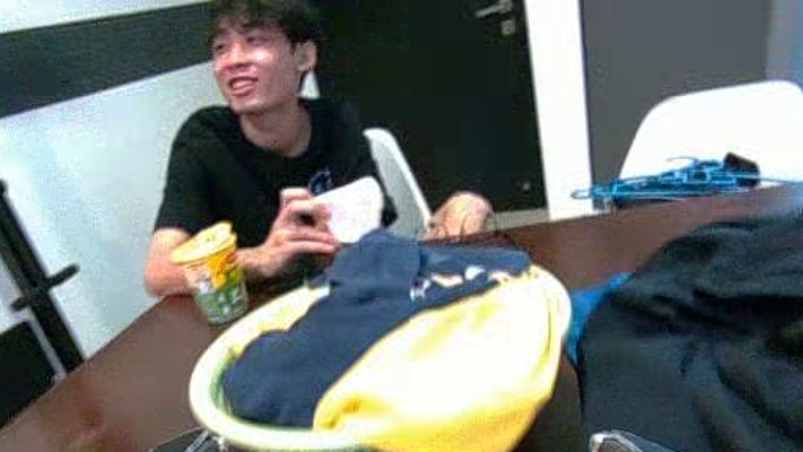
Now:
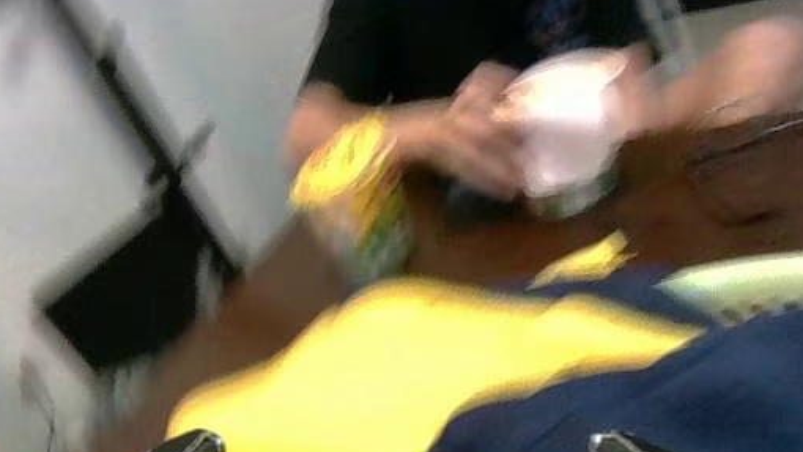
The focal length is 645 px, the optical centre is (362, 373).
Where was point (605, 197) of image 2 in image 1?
hidden
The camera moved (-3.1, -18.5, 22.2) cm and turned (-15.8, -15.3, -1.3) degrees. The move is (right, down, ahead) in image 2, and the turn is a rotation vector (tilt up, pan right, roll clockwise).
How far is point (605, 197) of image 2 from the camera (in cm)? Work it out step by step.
Same point in image 1: hidden, so can't triangulate
Depth ≈ 48.8 cm
